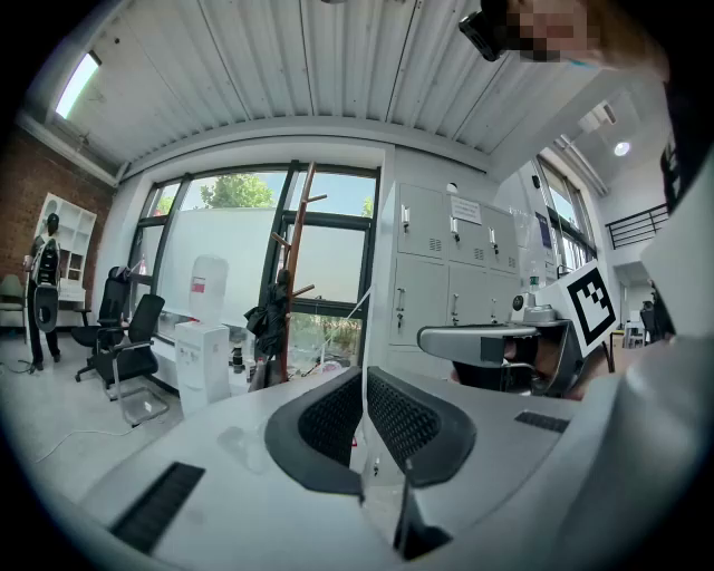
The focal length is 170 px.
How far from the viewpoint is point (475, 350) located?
117 mm

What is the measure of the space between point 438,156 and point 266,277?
6.893 ft

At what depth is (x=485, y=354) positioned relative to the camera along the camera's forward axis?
11.0 centimetres

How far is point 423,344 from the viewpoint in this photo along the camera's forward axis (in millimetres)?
149

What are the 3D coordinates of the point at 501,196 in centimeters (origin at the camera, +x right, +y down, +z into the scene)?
(160.8, -100.1, 145.0)

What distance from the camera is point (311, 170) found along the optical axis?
2.065ft

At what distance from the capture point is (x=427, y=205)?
33.37 inches

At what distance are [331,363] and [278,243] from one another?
1155 millimetres

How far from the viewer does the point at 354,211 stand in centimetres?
161.8

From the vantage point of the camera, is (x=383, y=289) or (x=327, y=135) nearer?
(x=383, y=289)

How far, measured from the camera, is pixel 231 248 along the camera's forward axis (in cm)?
146.9

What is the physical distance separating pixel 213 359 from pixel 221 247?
117.9 centimetres

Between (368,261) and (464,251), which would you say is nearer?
(464,251)

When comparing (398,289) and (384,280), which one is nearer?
(398,289)

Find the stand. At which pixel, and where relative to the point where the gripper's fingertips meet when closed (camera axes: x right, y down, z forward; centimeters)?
(292, 269), offset (-25.1, -10.9, 47.6)

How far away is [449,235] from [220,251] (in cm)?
204.4

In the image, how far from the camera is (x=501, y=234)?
873 mm

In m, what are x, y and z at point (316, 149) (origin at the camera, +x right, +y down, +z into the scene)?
(-0.436, -1.354, 1.398)
